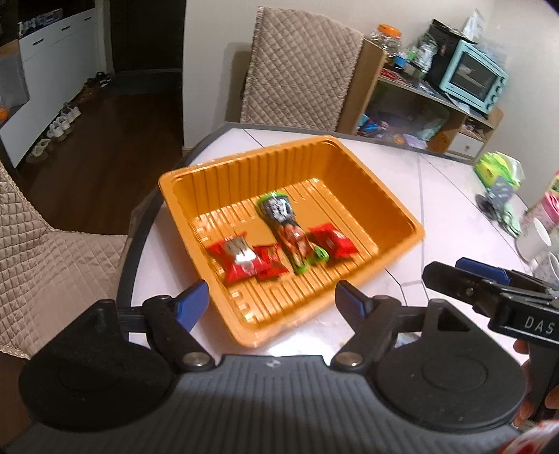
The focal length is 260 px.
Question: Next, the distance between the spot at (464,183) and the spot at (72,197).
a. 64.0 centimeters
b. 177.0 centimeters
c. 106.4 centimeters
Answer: b

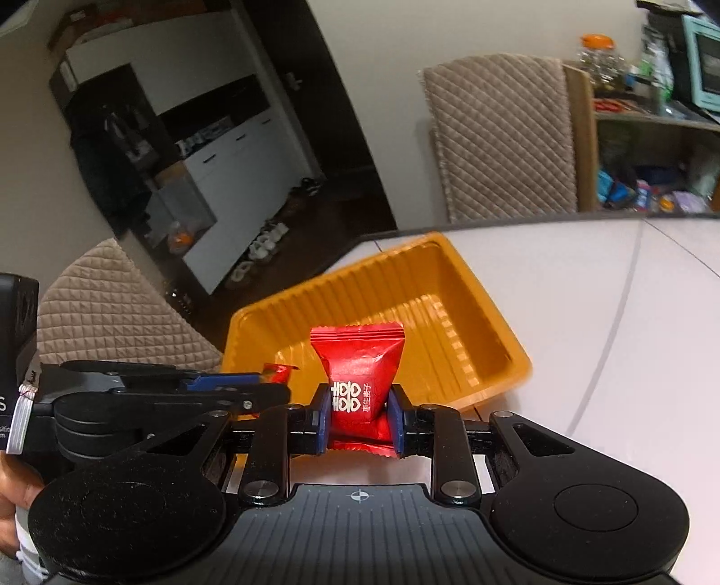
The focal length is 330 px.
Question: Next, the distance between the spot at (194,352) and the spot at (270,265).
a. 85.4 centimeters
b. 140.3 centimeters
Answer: b

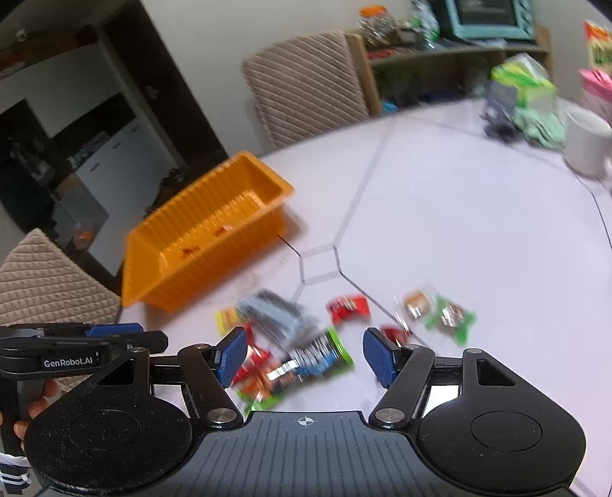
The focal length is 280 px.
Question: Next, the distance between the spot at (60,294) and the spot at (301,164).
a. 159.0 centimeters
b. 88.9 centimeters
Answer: b

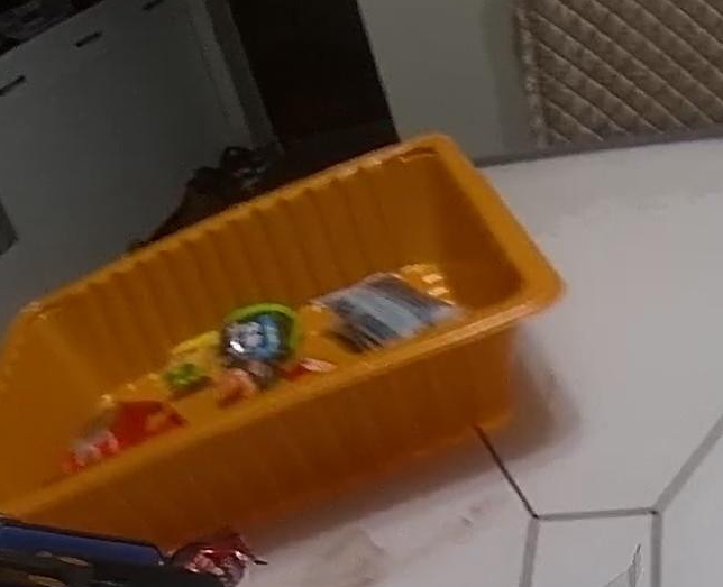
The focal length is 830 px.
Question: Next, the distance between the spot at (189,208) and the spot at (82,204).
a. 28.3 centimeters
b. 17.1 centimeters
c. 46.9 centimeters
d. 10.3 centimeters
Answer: c

